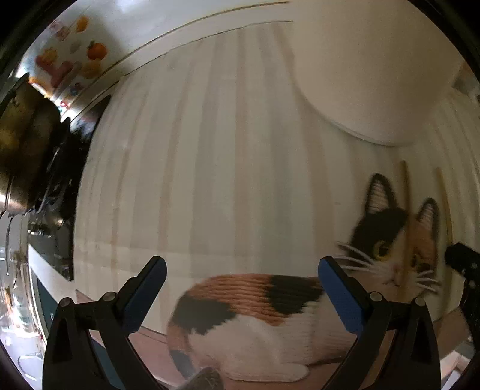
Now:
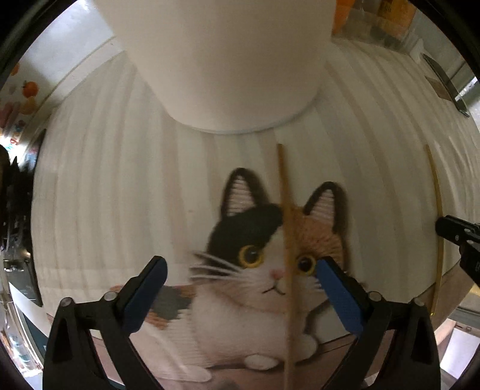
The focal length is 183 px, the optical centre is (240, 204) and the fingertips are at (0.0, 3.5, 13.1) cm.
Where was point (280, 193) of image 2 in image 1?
[404, 200]
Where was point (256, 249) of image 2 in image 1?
[387, 245]
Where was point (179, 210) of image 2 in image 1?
[327, 201]
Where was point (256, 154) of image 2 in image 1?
[387, 164]
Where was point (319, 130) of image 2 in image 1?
[424, 157]
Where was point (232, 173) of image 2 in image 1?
[372, 177]
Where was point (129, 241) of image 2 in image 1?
[257, 226]
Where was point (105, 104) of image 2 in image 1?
[210, 78]
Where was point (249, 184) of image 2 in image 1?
[385, 188]
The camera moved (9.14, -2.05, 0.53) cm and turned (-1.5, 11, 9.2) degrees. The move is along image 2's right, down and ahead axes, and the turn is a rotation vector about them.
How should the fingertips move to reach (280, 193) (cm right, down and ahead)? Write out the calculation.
In image 1: (404, 200)
Lens distortion: too large to triangulate
Estimated depth ≈ 13.8 cm
Right of the camera = (x - centre x) × depth / focal length = (280 - 240) × 13.8 / 183 = 3.0 cm
Down from the camera = (y - centre y) × depth / focal length = (193 - 204) × 13.8 / 183 = -0.8 cm
From the fingertips = (right, down, depth) - fingertips = (3.0, -0.8, 13.8) - (0.0, 3.5, 13.1) = (3.0, -4.3, 0.7) cm
Between the fingers? no
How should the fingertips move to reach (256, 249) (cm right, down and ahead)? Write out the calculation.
In image 1: (387, 245)
Lens distortion: too large to triangulate
Estimated depth ≈ 13.3 cm
Right of the camera = (x - centre x) × depth / focal length = (256 - 240) × 13.3 / 183 = 1.2 cm
Down from the camera = (y - centre y) × depth / focal length = (249 - 204) × 13.3 / 183 = 3.3 cm
From the fingertips = (right, down, depth) - fingertips = (1.2, 3.3, 13.3) - (0.0, 3.5, 13.1) = (1.2, -0.2, 0.2) cm
Between the fingers? yes
